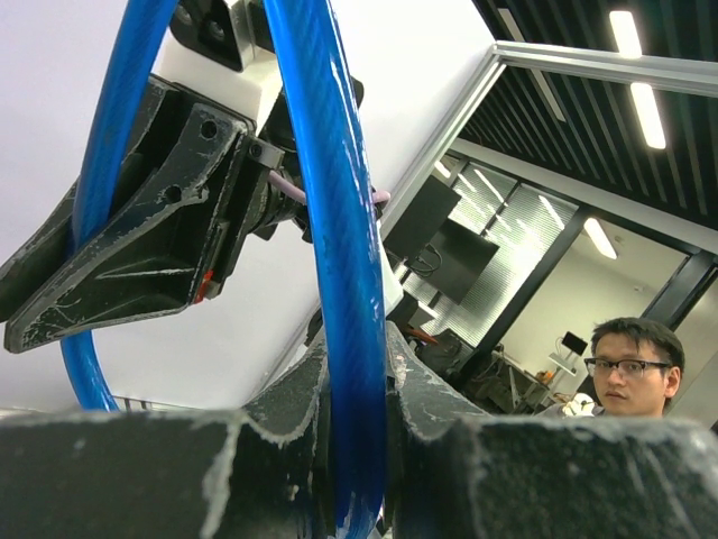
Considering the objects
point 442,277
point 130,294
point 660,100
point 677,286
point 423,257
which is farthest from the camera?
point 442,277

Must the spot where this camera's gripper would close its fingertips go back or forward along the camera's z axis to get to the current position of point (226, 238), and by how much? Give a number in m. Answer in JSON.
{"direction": "forward", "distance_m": 0.079}

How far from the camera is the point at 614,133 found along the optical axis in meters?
2.899

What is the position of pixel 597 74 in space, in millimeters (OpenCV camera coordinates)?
(365, -306, 684)

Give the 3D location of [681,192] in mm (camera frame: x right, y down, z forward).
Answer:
(2202, -530, 3019)

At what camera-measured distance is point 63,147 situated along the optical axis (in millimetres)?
545

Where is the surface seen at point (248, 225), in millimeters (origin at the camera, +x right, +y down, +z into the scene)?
(-64, -24, 238)

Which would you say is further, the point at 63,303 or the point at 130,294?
the point at 130,294

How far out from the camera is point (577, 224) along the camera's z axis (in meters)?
3.934

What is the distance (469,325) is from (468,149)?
5.845 ft

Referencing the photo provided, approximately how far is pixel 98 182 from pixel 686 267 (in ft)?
13.310

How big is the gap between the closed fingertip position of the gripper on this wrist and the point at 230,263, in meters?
0.111

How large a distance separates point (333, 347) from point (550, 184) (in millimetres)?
4291

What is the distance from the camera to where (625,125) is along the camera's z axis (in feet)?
9.013

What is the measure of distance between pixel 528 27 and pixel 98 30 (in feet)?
8.240

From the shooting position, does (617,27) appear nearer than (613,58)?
No

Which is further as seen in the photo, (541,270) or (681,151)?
(541,270)

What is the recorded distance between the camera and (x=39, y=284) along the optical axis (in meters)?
0.168

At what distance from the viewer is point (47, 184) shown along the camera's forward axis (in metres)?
0.553

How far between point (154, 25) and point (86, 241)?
0.087m

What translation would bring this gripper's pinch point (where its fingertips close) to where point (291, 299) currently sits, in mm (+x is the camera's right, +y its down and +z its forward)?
(-143, 40, 704)

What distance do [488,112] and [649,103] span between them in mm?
1625

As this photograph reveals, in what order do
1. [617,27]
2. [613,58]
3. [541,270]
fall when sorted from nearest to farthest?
[613,58] < [617,27] < [541,270]

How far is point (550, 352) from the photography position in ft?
12.996

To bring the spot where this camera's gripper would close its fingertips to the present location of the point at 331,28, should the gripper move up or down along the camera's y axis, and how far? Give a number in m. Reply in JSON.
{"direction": "up", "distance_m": 0.061}

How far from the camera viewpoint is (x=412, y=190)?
34.92 inches

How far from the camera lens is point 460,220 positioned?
4417mm
